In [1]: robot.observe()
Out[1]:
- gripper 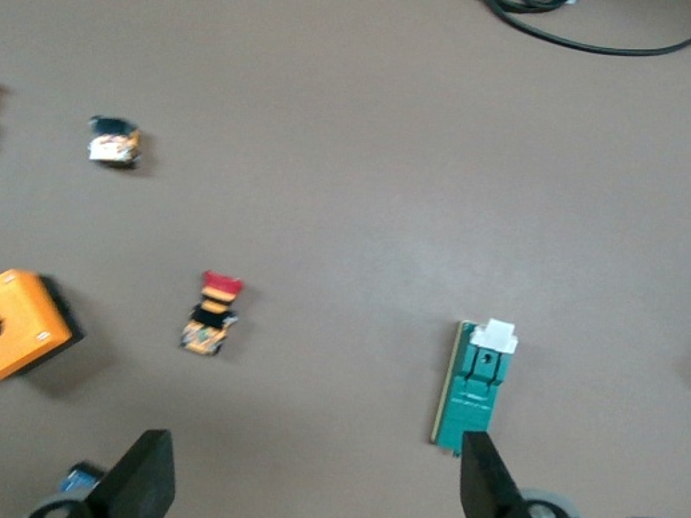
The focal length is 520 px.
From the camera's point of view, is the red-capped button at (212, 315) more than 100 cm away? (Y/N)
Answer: N
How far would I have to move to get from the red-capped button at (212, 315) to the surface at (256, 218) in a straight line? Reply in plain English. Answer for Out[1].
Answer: roughly 10.6 cm
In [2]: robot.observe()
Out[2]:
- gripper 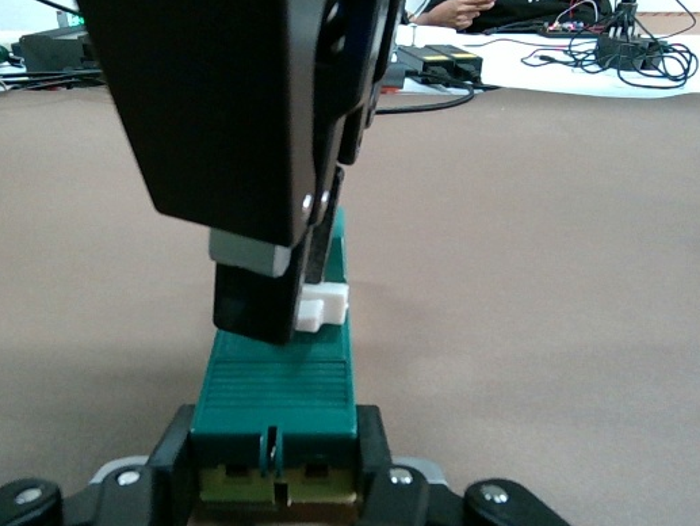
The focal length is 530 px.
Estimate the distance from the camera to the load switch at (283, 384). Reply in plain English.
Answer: That's 14.7 cm.
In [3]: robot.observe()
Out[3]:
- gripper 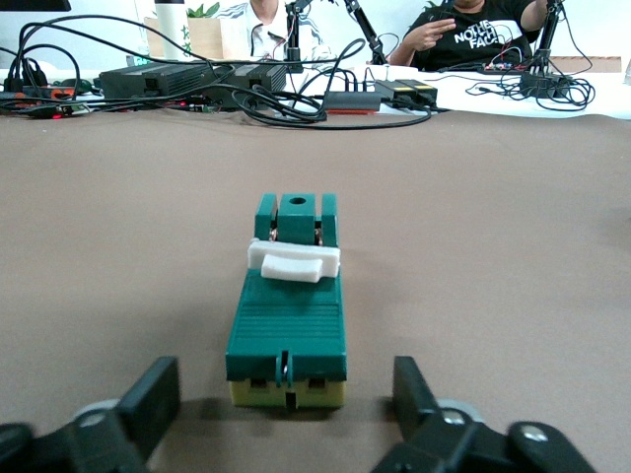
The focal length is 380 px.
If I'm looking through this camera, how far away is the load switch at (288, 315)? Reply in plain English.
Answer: The depth is 15.2 cm.
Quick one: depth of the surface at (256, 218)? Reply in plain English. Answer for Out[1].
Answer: It's 51.9 cm away.
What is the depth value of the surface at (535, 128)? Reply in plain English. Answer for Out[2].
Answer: The depth is 49.1 cm.
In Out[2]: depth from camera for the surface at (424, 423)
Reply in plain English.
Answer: About 17.6 cm from the camera.
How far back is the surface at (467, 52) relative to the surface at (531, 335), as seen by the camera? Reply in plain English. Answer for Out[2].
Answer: It's 51.3 cm deeper.
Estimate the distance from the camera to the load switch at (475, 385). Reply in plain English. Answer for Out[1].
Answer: Estimated at 47.4 cm.
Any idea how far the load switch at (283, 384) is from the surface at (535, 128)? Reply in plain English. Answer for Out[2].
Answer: About 42.3 cm apart.
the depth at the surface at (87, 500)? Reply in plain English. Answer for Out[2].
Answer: I'd estimate 11.2 cm.
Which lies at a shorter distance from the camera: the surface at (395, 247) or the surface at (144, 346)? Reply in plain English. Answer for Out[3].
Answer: Closer: the surface at (144, 346)
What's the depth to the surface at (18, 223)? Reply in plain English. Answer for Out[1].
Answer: 51.7 cm.
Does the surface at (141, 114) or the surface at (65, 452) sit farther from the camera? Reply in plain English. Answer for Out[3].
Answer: My answer is the surface at (141, 114).
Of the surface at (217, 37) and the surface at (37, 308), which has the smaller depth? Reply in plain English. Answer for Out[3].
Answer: The surface at (37, 308) is in front.
